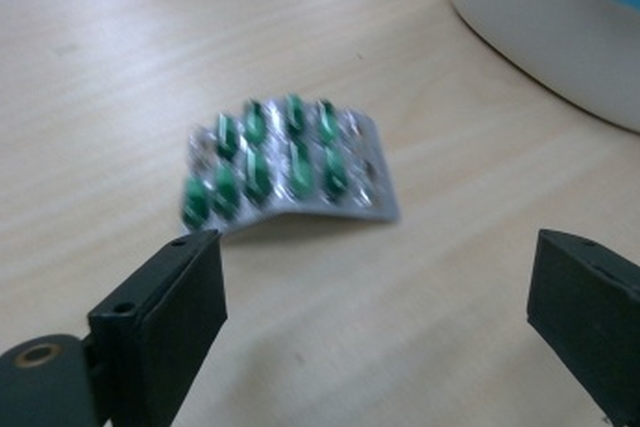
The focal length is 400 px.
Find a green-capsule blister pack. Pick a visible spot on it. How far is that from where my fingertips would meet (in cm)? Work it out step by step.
Where the fingertips would meet: at (378, 248), depth ~ 11.4 cm
Green-capsule blister pack: at (287, 158), depth ~ 14.2 cm
Ahead = object depth - fingertip depth = 14.2 - 11.4 = 2.8 cm
Right of the fingertips ~ -3.0 cm
Down from the fingertips ~ -3.0 cm
Distance = sqrt(ahead**2 + right**2 + down**2) = sqrt(2.8**2 + (-3.0)**2 + (-3.0)**2) = 5.1 cm
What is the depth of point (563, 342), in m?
0.08
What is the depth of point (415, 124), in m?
0.18
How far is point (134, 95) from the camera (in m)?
0.19
